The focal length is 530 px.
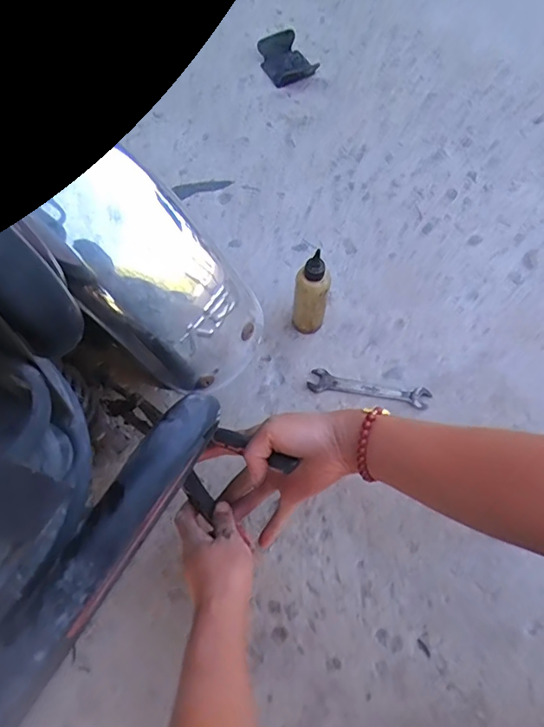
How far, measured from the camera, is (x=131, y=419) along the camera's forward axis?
1.820 feet

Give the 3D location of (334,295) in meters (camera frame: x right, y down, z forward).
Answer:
(0.080, -0.086, 0.670)

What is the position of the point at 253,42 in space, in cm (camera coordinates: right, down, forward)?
(-3.0, -50.9, 83.8)

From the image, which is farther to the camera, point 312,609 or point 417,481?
point 312,609

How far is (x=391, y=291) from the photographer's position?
0.68m

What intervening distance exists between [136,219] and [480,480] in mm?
323

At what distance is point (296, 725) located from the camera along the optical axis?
51.0 cm

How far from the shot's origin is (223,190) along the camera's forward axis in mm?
737

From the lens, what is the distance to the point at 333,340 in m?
0.65

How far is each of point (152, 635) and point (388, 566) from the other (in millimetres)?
257

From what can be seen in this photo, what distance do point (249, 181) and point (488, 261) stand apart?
13.55 inches

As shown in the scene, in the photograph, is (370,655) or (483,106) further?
(483,106)

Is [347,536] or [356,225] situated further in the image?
[356,225]

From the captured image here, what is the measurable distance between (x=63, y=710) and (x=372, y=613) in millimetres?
323

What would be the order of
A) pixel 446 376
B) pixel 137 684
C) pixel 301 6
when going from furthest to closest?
pixel 301 6, pixel 446 376, pixel 137 684

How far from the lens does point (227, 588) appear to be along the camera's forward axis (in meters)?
0.43

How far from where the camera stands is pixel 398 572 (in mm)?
563

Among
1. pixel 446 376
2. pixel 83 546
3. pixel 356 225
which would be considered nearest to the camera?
pixel 83 546

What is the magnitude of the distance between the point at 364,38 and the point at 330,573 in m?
0.80

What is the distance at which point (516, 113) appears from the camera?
0.79 m

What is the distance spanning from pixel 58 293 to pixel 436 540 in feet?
1.62

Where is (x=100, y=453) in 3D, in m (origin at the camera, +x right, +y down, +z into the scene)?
(-0.157, 0.082, 0.483)

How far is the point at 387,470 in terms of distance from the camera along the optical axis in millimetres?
432
